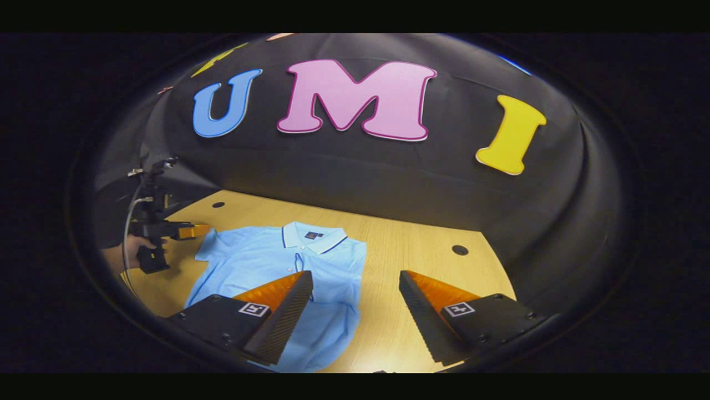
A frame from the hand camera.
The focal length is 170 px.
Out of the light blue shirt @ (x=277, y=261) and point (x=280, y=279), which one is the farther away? the light blue shirt @ (x=277, y=261)
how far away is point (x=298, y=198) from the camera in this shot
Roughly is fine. 23 in
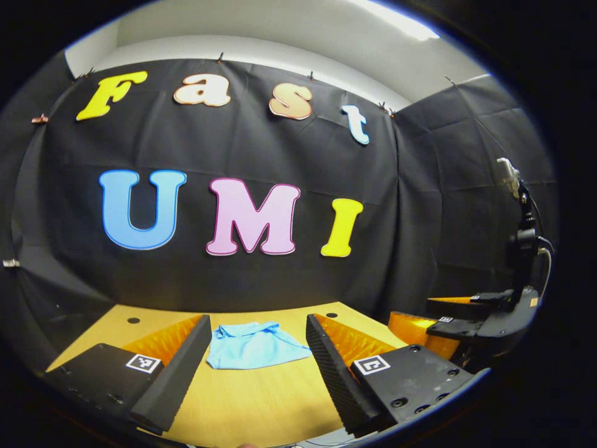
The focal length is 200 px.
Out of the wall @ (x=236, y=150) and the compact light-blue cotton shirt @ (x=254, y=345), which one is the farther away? the wall
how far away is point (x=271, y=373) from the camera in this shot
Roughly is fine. 16 in
